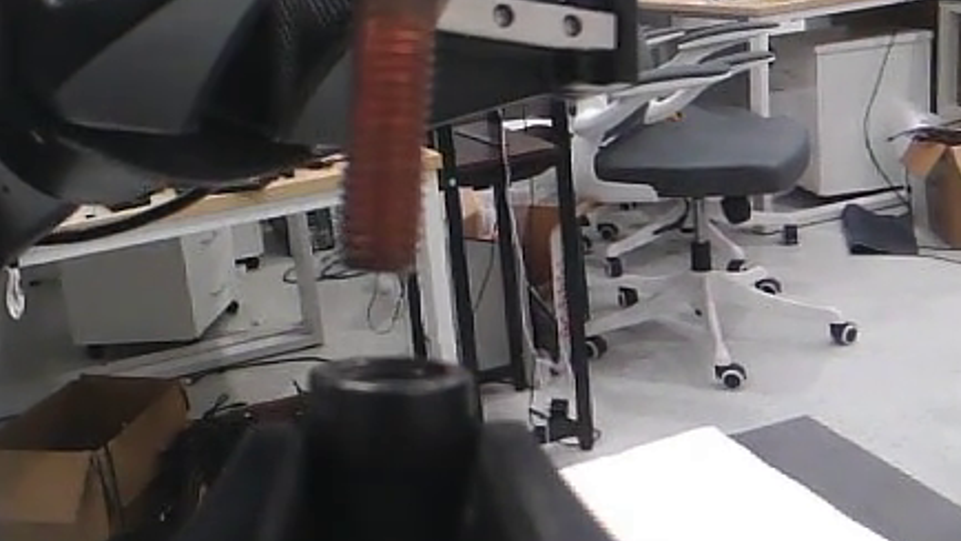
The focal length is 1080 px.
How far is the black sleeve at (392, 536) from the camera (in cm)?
10.9
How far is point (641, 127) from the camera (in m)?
2.86
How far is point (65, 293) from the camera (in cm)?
314.3
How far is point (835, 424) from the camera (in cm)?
226.3
